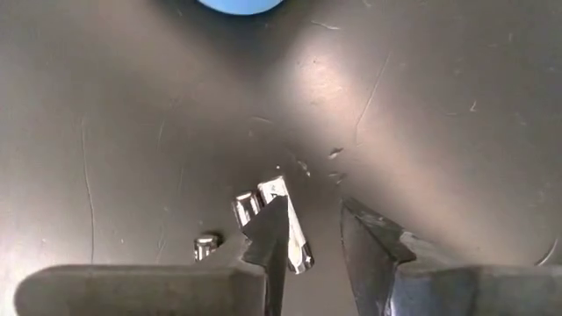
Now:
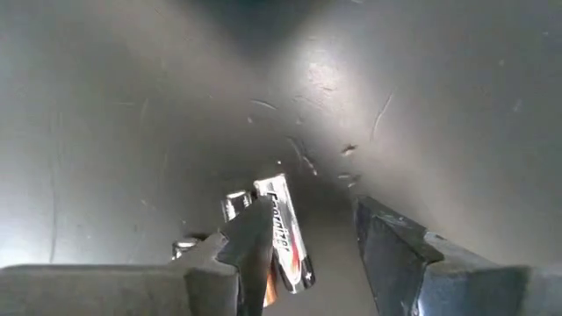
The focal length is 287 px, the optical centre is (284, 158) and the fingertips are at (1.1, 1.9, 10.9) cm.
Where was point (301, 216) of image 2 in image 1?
[299, 210]
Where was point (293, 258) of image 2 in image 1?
[294, 244]
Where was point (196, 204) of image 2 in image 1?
[210, 207]
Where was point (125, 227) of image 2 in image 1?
[151, 230]
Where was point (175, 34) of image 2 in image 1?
[182, 66]
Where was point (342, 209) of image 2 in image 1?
[333, 202]
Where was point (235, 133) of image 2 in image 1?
[239, 145]
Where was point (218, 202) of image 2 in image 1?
[228, 203]
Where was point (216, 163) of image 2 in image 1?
[224, 171]
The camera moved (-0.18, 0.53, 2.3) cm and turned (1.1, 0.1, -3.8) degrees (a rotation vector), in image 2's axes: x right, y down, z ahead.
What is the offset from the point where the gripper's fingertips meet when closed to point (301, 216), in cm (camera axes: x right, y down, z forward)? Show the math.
In image 1: (299, 210)
Lens distortion: small
Without the rotation = (299, 210) rotated by (-1.1, -0.1, 3.8) degrees = (295, 217)
Disparity in x = 295 − 301 = -6 px, too small to triangulate
Depth by eye ≈ 12.3 cm
Right of the camera = (x − centre x) × depth ÷ focal length = (301 − 284) × 12.3 ÷ 287 = 0.7 cm
Down from the camera = (y − centre y) × depth ÷ focal length = (216 − 158) × 12.3 ÷ 287 = 2.5 cm
Offset = (right, down, depth) − fingertips = (0.7, 2.5, 12.3) − (1.1, 1.9, 10.9) = (-0.4, 0.6, 1.4) cm
Between the fingers? maybe
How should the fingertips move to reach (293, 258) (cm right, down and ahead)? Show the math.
In image 1: (294, 244)
Lens distortion: small
Without the rotation = (294, 244) rotated by (-1.1, -0.1, 3.8) degrees = (288, 250)
Disparity in y = 250 − 258 = -8 px, too small to triangulate
Depth by eye ≈ 11.9 cm
Right of the camera = (x − centre x) × depth ÷ focal length = (293 − 284) × 11.9 ÷ 287 = 0.4 cm
Down from the camera = (y − centre y) × depth ÷ focal length = (258 − 158) × 11.9 ÷ 287 = 4.1 cm
Offset = (right, down, depth) − fingertips = (0.4, 4.1, 11.9) − (1.1, 1.9, 10.9) = (-0.7, 2.2, 1.0) cm
Between the fingers? no
